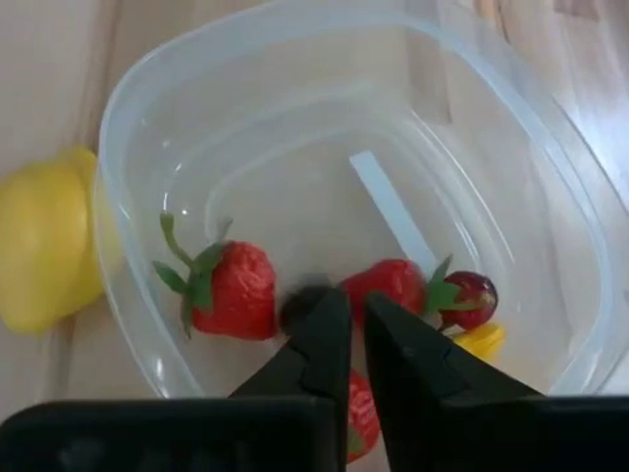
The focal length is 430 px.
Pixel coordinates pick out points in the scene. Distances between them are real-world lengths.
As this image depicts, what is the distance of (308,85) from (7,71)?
0.121 metres

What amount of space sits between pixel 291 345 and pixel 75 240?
8.1cm

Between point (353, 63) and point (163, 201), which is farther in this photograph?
point (353, 63)

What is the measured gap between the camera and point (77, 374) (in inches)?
5.65

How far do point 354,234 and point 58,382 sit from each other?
0.390 ft

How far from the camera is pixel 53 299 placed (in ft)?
0.399

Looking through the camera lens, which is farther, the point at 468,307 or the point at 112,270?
the point at 468,307

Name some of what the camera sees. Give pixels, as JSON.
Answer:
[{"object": "clear tupperware", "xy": [537, 197]}]

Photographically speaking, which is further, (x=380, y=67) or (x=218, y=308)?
(x=380, y=67)

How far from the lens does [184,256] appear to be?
155mm

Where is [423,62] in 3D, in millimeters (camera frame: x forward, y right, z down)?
(218, 57, -90)

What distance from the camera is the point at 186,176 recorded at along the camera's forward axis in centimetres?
16.9

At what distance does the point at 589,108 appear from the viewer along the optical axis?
24.8cm

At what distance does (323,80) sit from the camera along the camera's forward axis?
0.642ft

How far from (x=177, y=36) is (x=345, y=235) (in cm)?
11.9

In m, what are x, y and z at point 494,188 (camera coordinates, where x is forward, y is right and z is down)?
(0.206, 0.088, -0.023)

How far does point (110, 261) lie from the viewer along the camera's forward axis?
12.9 cm

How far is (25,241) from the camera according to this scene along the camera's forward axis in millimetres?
119
